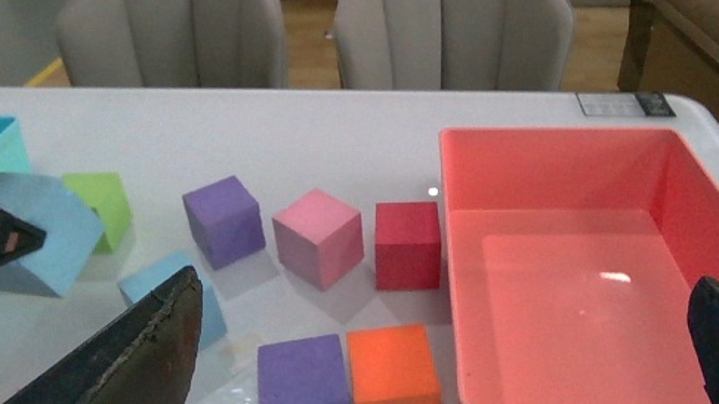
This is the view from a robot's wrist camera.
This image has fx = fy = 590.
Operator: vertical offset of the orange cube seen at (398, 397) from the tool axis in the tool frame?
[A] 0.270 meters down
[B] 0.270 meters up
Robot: A
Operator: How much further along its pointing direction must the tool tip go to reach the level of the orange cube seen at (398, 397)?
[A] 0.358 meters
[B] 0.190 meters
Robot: B
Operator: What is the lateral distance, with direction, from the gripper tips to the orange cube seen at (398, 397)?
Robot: 0.007 meters left
